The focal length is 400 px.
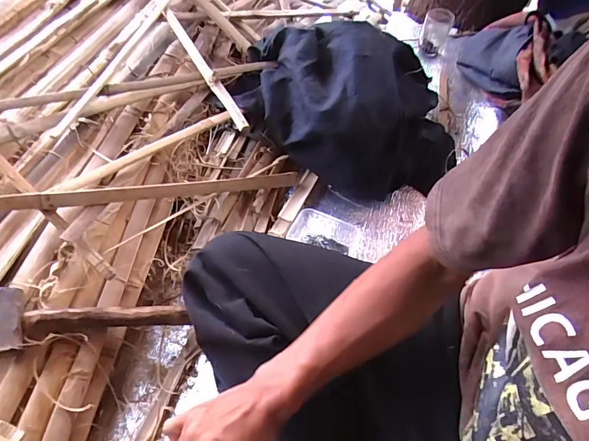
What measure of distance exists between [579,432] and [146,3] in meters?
0.907

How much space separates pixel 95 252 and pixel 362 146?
441 mm

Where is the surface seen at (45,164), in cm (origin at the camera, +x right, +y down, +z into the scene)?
(-37.3, -8.4, 60.6)

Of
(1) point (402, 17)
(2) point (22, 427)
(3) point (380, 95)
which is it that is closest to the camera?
(2) point (22, 427)

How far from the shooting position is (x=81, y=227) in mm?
557

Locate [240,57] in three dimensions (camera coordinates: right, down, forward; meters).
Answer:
(-0.113, -0.341, 0.846)

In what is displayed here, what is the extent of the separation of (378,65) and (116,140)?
462mm

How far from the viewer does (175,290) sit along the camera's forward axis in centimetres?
63.7

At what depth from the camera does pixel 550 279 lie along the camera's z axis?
27.1cm

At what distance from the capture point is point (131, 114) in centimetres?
70.5

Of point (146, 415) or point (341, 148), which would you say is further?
point (341, 148)

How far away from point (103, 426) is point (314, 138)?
0.514 metres

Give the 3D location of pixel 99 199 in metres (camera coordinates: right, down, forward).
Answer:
(-0.280, -0.030, 0.581)

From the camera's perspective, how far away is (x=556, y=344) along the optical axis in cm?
26.5

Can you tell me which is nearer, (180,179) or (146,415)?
(146,415)

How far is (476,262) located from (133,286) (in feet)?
1.537

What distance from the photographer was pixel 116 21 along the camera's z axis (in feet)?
2.641

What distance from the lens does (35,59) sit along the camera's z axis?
0.704 meters

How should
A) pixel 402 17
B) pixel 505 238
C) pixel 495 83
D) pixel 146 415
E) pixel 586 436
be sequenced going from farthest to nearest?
pixel 402 17
pixel 495 83
pixel 146 415
pixel 505 238
pixel 586 436

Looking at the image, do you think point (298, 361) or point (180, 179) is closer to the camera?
point (298, 361)

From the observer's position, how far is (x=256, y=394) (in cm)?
40.2

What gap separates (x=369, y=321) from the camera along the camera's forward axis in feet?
1.296

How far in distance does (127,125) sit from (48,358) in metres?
0.385
